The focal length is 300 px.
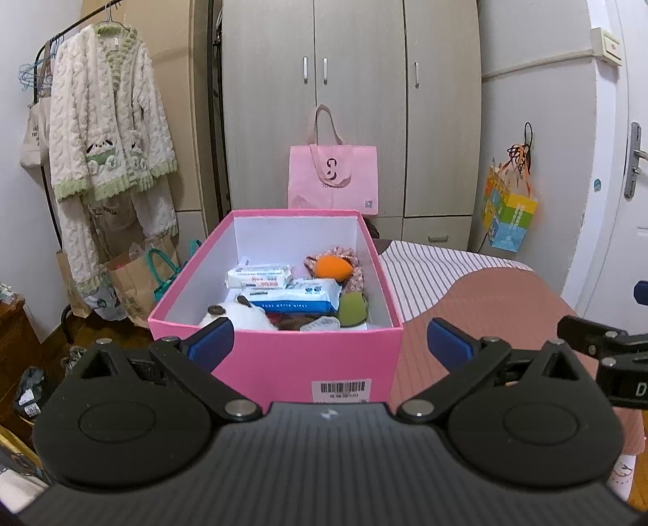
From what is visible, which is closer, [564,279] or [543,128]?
[564,279]

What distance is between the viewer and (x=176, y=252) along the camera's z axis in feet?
4.373

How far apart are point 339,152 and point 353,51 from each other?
1.321 feet

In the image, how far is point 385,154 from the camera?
1.112 m

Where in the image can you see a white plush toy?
[239, 318]

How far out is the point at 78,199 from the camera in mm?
713

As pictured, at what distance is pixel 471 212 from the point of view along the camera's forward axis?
1246 millimetres

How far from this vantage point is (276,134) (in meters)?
1.048

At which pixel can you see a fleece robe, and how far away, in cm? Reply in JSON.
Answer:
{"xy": [105, 134], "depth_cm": 73.5}

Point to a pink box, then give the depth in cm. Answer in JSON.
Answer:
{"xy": [284, 356], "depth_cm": 21.5}

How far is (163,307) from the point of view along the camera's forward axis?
232mm

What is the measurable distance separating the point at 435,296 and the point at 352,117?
2.723ft

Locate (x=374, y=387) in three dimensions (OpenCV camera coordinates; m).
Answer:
(0.040, 0.116, 0.235)

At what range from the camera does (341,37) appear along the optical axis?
0.911m

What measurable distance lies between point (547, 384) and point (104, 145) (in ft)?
3.593

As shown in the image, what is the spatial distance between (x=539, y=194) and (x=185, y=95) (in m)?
1.367

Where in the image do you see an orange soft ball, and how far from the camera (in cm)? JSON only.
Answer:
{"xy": [332, 269], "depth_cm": 39.8}

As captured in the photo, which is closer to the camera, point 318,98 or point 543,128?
point 543,128

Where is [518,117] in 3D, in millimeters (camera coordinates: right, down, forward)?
(682, -474, 845)

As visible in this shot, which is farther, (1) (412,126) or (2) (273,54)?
(1) (412,126)

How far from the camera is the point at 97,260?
32.94 inches
